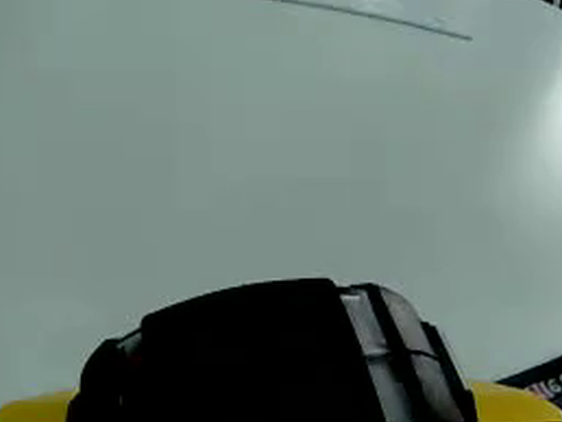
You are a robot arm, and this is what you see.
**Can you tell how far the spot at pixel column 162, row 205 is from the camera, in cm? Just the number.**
20.6

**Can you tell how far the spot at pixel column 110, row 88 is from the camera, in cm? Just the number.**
26.2

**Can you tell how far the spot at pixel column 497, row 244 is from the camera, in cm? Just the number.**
23.5

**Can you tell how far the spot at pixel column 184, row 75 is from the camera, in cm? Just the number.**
28.8

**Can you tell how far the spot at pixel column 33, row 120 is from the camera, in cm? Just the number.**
22.4

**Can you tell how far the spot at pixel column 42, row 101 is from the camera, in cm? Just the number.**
23.8

